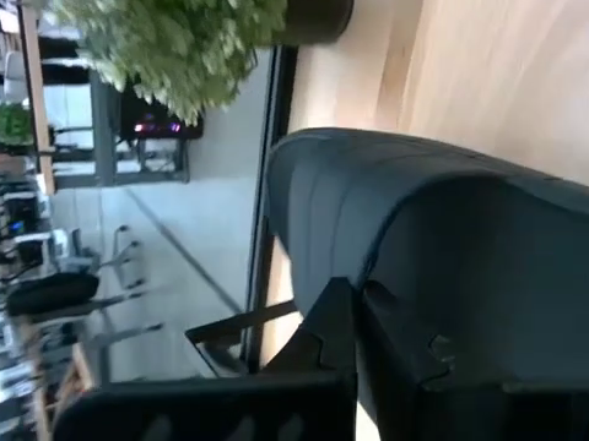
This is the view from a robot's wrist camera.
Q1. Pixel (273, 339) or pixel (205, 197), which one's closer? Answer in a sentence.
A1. In the comparison between pixel (205, 197) and pixel (273, 339), the closer to the camera is pixel (273, 339).

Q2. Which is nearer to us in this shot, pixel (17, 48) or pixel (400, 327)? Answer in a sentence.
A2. Comparing pixel (17, 48) with pixel (400, 327), the nearer to the camera is pixel (400, 327).

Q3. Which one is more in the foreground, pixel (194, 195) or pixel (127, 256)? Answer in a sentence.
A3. For pixel (194, 195) versus pixel (127, 256), closer to the camera is pixel (194, 195).

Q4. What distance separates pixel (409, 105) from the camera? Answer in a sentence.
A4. The picture puts pixel (409, 105) at a depth of 0.28 metres.

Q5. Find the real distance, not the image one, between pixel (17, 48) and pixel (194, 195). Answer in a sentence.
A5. From pixel (17, 48) to pixel (194, 195) it is 1.17 metres.

